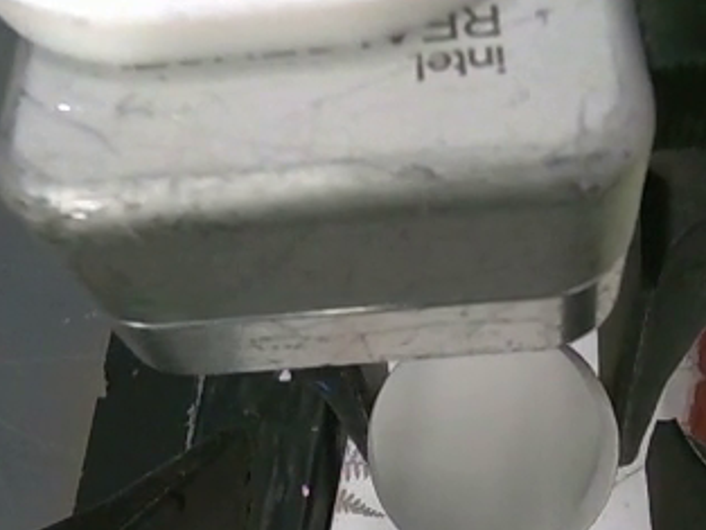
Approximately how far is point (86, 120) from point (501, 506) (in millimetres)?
108

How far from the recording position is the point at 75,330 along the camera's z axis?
0.452 m

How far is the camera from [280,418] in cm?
39.9

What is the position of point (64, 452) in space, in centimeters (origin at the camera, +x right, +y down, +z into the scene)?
(-13.8, 9.1, 43.8)

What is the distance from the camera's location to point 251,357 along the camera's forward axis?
70 millimetres

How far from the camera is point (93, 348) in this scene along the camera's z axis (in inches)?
17.53

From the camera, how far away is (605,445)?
0.145m

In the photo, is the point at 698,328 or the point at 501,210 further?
the point at 698,328

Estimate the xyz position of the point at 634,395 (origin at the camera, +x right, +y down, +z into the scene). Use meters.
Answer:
(0.059, 0.027, 0.178)

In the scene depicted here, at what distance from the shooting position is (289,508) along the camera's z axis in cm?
38.7

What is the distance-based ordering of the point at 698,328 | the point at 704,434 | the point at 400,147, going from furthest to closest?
1. the point at 704,434
2. the point at 698,328
3. the point at 400,147

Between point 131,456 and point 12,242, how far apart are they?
0.451 feet

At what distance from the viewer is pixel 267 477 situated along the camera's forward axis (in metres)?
0.395

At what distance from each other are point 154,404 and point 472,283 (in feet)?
1.251

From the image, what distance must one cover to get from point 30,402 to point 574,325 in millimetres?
430

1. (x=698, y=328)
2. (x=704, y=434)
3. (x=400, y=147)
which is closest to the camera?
(x=400, y=147)

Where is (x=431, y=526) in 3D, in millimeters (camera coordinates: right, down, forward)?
(13, 44, 147)

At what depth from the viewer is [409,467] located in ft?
0.482

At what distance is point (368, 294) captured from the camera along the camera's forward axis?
2.43 inches

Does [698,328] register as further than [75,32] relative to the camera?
Yes

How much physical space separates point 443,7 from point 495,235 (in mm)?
14

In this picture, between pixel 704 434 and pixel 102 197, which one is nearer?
pixel 102 197
